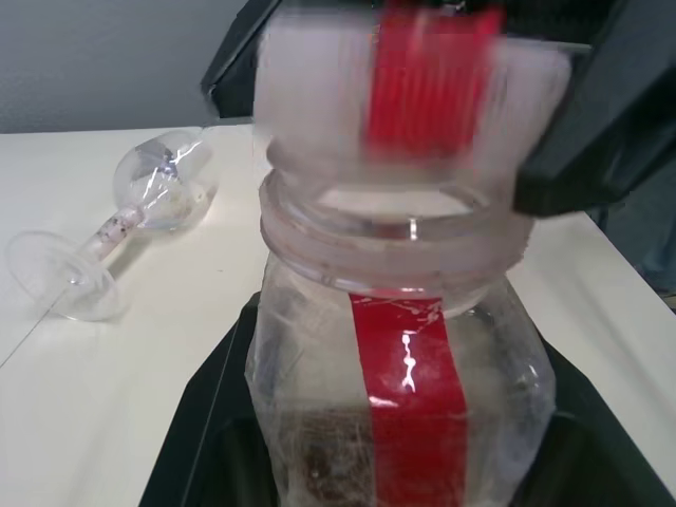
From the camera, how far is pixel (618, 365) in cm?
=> Somewhere near 21.5 centimeters.
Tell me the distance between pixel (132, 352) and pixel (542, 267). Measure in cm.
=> Around 26.4 centimeters, point to point.
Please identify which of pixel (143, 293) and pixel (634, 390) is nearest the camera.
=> Pixel (634, 390), I think.
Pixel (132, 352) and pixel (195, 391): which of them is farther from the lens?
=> Pixel (132, 352), I'd say.
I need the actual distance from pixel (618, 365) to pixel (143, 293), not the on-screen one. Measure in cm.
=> Straight line: 29.0 centimeters.
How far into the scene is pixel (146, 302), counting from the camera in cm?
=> That's 27.5 centimeters.
